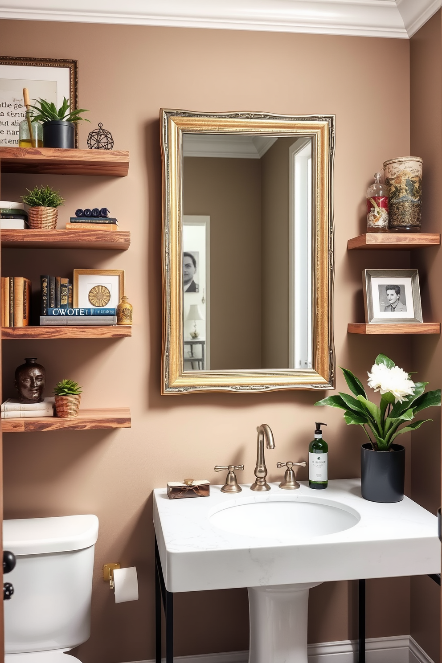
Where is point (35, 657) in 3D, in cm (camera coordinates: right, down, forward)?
(-54, 96, 164)

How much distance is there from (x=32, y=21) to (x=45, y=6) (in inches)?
2.5

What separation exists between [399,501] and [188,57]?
1657 mm

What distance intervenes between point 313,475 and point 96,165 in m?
1.26

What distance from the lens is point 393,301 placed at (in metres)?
1.97

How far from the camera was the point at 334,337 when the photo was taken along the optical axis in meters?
2.05

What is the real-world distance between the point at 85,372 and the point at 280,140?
105 cm

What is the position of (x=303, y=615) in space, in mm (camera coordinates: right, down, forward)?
(246, 850, 1671)

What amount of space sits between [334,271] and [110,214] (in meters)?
0.82

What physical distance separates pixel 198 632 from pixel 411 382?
3.87 ft

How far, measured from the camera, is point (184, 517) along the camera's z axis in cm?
168

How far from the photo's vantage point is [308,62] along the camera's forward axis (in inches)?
78.7

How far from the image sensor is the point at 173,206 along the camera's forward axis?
1898 mm

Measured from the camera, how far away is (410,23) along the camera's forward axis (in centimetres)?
199

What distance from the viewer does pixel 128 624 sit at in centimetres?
197

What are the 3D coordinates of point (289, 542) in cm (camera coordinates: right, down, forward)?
(18, 56, 148)

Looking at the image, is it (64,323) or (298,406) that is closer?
(64,323)

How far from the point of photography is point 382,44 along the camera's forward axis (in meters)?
2.04

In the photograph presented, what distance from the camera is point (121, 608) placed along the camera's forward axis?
197 centimetres

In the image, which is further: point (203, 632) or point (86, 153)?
point (203, 632)

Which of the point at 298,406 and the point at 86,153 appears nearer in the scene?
the point at 86,153
